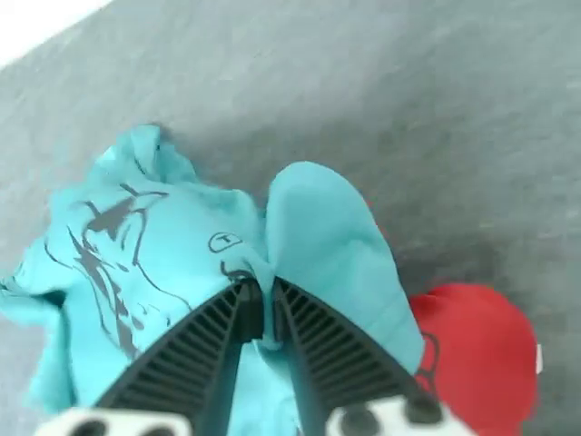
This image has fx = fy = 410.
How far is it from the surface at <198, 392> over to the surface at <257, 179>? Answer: Approximately 24.3 cm.
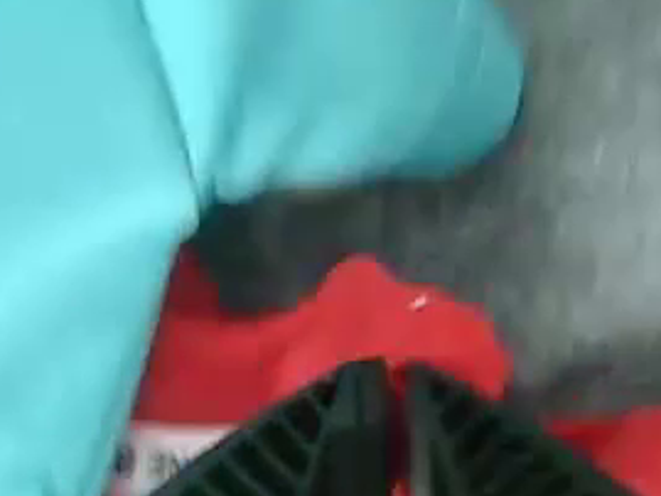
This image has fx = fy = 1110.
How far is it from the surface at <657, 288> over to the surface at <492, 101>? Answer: Approximately 4.2 cm.
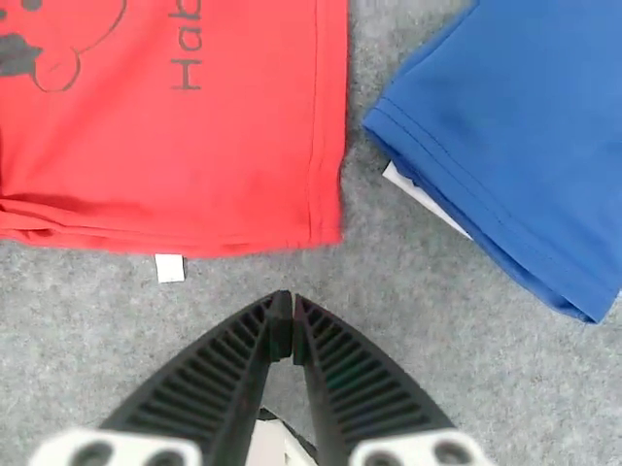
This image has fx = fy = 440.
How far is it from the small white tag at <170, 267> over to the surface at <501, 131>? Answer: Approximately 18.8 cm.
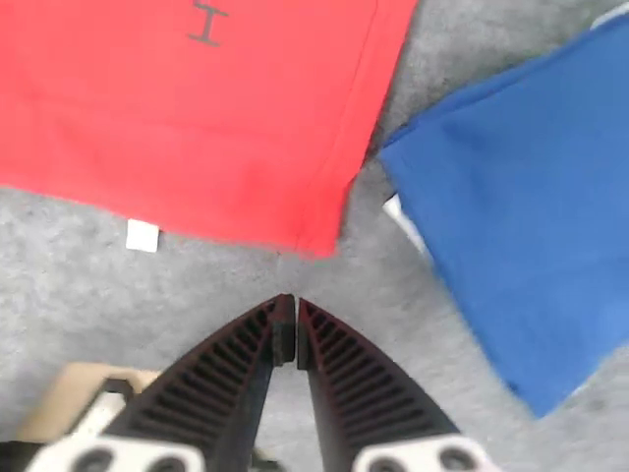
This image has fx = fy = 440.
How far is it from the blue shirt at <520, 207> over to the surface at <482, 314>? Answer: Approximately 5.3 cm.
